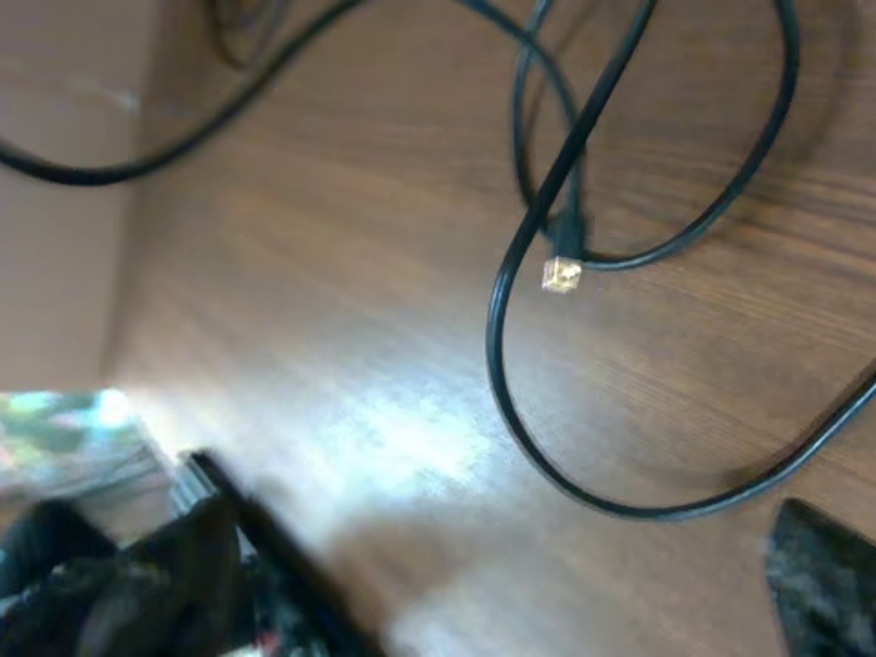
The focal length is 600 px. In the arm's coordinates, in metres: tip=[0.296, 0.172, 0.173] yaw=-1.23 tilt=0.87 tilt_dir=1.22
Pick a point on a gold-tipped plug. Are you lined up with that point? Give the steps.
Gold-tipped plug: pixel (563, 267)
Going straight down, the gripper lands at: (820, 445)
Offset right in the image ≈ -0.124 m
Offset up in the image ≈ 0.083 m
Image right, in the arm's axes = (cos(yaw), sin(yaw)) = (cos(-1.23), sin(-1.23)) = (0.334, -0.942)
Image up, in the arm's axes = (-sin(yaw), cos(yaw)) = (0.942, 0.334)
Move = offset right × image right + offset up × image up = -0.124 × (0.334, -0.942) + 0.083 × (0.942, 0.334) = (0.037, 0.145) m
New position = tip + move = (0.296, 0.172) + (0.037, 0.145) = (0.333, 0.317) m
Distance to move = √(0.037² + 0.145²) = 0.150 m
Lined up (within 0.02 m)? 0.150 ≥ 0.02, so no
